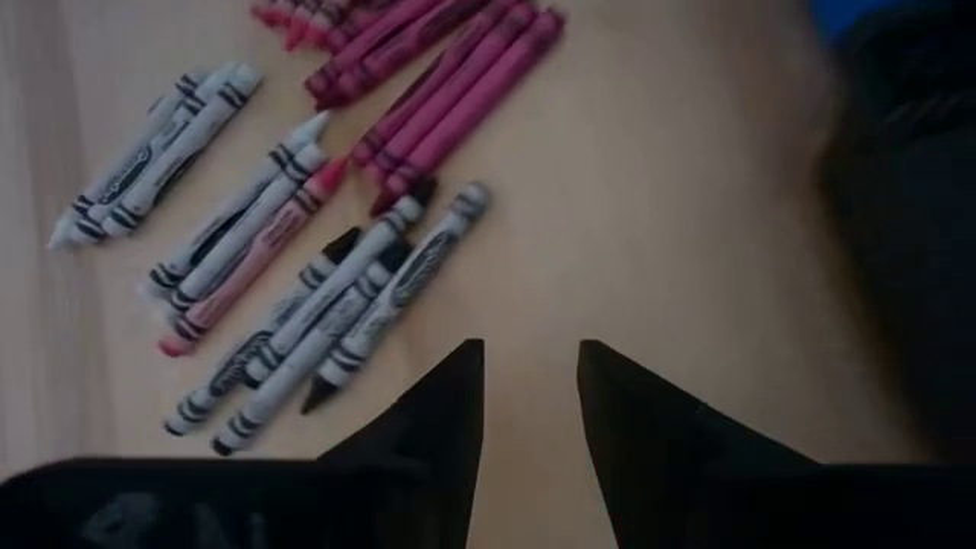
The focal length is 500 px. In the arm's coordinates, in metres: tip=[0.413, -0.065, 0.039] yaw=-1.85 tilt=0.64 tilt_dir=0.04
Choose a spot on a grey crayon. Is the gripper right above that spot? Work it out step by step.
Grey crayon: pixel (351, 353)
Spot straight below the gripper: (555, 375)
Offset right in the image ≈ -0.061 m
Offset up in the image ≈ 0.007 m
Image right, in the arm's axes = (cos(yaw), sin(yaw)) = (cos(-1.85), sin(-1.85)) = (-0.276, -0.961)
Image up, in the arm's axes = (-sin(yaw), cos(yaw)) = (0.961, -0.276)
Move = offset right × image right + offset up × image up = -0.061 × (-0.276, -0.961) + 0.007 × (0.961, -0.276) = (0.024, 0.057) m
New position = tip + move = (0.413, -0.065) + (0.024, 0.057) = (0.437, -0.008) m
Distance to move = √(0.024² + 0.057²) = 0.062 m
Lined up (within 0.02 m)? 0.062 ≥ 0.02, so no
